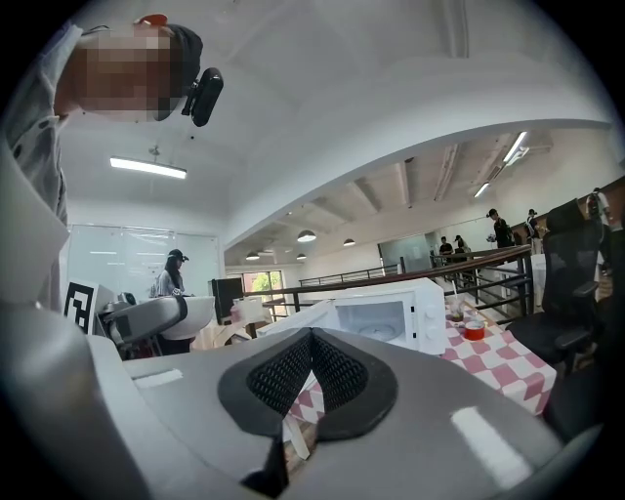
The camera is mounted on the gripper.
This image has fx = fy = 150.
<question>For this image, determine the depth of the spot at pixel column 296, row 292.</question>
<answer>Approximately 2.1 metres</answer>
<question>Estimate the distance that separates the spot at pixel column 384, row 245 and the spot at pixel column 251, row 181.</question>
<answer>Approximately 6.1 metres</answer>
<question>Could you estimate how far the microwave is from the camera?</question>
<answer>Approximately 0.7 metres</answer>
